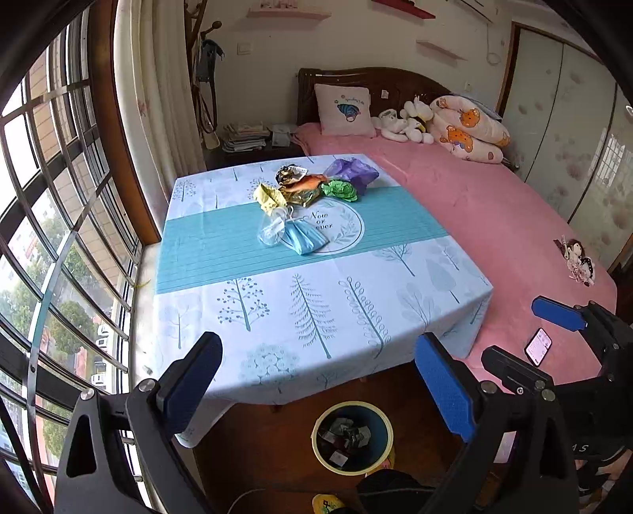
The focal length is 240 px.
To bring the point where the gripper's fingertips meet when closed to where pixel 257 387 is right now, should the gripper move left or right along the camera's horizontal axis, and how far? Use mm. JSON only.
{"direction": "left", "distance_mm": 82}

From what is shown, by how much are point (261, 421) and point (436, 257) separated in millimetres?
838

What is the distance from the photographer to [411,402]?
861mm

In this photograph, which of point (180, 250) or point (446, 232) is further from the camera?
point (446, 232)

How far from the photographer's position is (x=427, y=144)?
148.1 cm

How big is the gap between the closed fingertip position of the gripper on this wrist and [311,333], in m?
0.236

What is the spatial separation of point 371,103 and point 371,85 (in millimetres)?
142

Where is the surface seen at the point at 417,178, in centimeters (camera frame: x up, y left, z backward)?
(42.9, -48.8, -104.0)

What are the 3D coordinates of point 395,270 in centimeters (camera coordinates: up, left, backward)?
(-0.5, -15.3, -45.2)

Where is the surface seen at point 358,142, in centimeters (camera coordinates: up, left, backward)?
(73.3, -25.1, -127.5)

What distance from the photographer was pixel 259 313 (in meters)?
0.375

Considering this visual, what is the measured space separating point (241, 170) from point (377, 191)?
0.415 m

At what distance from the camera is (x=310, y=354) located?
334 mm

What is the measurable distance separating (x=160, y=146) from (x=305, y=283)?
0.721 meters

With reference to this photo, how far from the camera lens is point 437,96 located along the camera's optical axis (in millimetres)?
1489

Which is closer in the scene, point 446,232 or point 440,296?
point 440,296

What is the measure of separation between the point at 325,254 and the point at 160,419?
0.424 metres

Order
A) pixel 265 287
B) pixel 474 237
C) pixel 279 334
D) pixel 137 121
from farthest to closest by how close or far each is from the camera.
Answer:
pixel 474 237 → pixel 137 121 → pixel 265 287 → pixel 279 334

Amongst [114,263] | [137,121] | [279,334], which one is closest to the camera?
[279,334]

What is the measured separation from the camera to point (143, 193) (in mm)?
745

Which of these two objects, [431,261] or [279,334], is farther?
[431,261]

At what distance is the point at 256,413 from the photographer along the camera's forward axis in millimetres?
813

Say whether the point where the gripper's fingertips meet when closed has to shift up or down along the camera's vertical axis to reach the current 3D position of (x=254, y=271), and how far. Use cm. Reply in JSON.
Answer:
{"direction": "up", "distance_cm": 2.8}

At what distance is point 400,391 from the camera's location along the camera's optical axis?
2.936 ft

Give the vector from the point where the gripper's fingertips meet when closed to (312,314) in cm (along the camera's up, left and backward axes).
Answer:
(-3.9, 0.5, -25.0)

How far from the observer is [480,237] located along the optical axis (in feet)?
2.561

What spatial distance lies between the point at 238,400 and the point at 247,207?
0.423 meters
